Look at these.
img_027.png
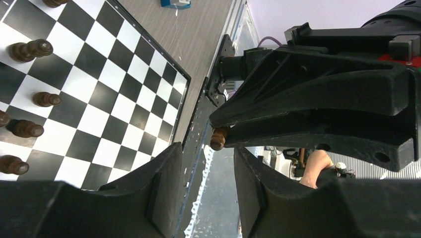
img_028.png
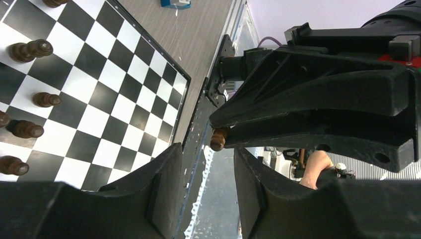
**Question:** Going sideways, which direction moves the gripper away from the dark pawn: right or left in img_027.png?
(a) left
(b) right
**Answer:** (b)

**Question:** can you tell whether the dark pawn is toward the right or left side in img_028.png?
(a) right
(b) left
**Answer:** (b)

